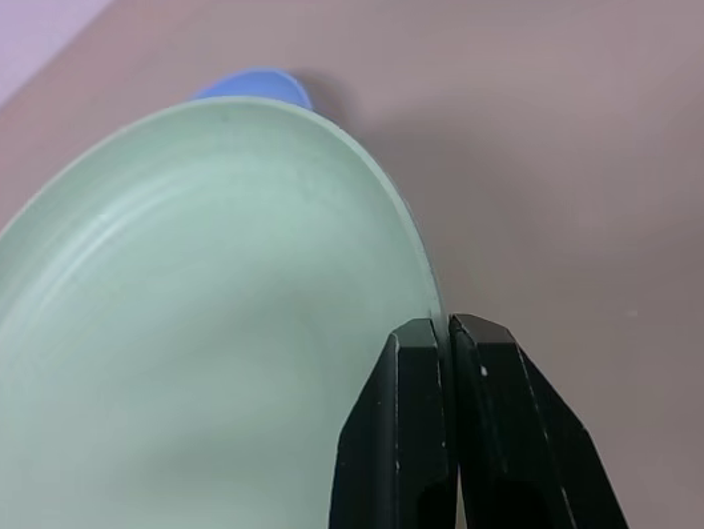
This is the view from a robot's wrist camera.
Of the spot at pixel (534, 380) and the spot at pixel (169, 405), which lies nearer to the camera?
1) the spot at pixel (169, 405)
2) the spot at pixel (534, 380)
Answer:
2) the spot at pixel (534, 380)
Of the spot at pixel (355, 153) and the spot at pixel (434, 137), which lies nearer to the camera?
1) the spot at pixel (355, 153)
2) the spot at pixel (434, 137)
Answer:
1) the spot at pixel (355, 153)
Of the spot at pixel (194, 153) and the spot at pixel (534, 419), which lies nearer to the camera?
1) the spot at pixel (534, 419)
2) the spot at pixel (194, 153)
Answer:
1) the spot at pixel (534, 419)
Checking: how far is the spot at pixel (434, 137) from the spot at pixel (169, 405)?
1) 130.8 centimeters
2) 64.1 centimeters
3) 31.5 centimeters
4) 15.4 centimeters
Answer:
4) 15.4 centimeters
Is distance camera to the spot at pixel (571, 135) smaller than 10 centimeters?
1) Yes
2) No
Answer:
2) No
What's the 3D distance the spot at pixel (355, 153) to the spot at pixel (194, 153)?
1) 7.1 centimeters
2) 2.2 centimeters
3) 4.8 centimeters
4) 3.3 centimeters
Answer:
1) 7.1 centimeters
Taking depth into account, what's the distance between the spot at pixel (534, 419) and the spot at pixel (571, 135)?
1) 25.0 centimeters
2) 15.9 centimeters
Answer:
2) 15.9 centimeters
